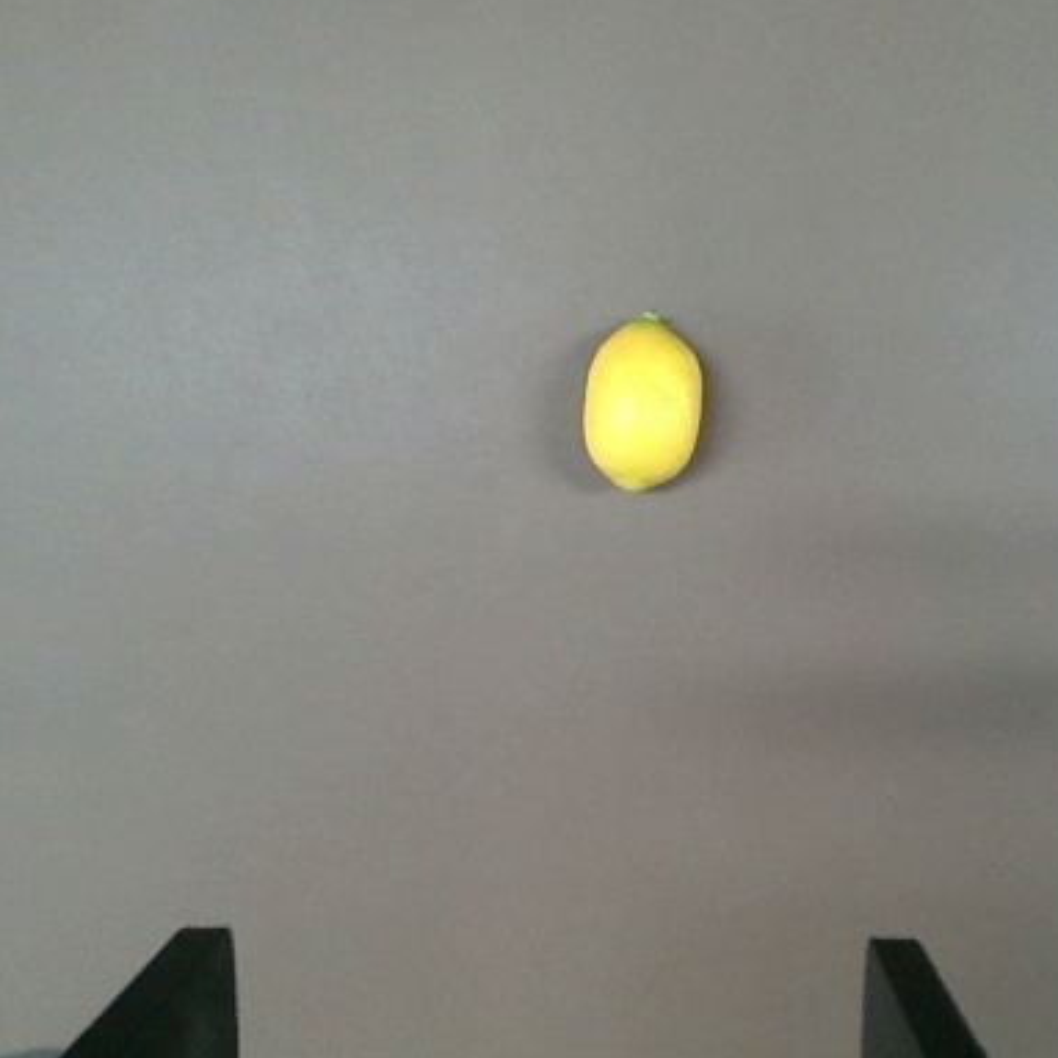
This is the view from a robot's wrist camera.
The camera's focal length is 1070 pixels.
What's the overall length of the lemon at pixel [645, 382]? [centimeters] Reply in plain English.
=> It comes to about 9 cm.
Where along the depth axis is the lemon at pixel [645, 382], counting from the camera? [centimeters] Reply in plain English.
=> Maybe 53 cm.
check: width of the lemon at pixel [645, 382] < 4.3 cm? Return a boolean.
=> false
